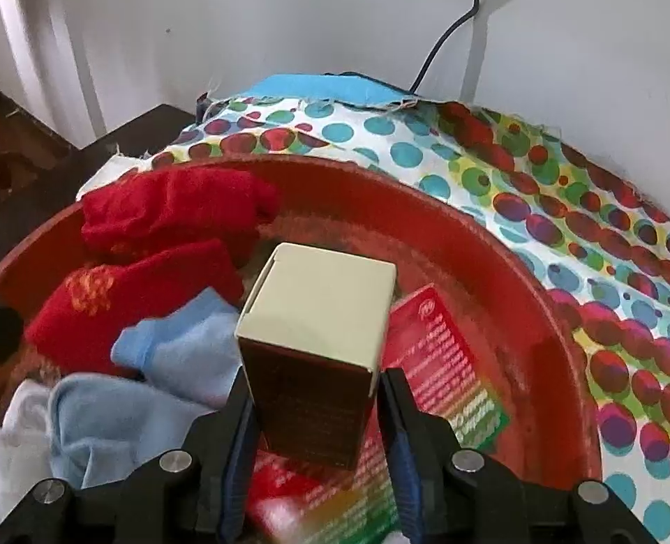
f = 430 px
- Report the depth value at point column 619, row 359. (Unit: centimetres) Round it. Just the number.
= 22
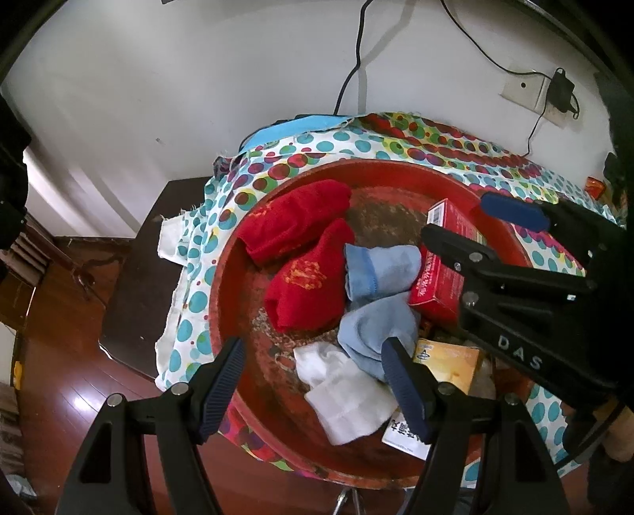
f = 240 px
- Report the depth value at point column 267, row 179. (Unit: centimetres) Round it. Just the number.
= 29
